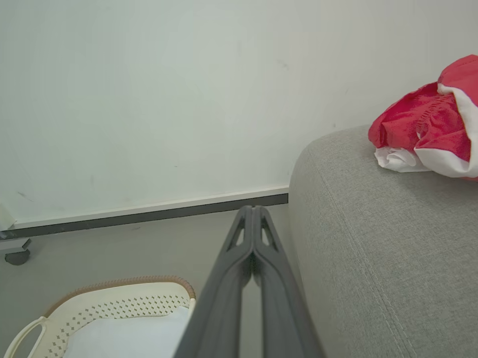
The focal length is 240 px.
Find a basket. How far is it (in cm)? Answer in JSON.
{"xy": [147, 296], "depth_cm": 49.7}
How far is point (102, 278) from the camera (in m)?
0.68
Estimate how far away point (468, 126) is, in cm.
21.1
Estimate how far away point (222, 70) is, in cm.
60.1
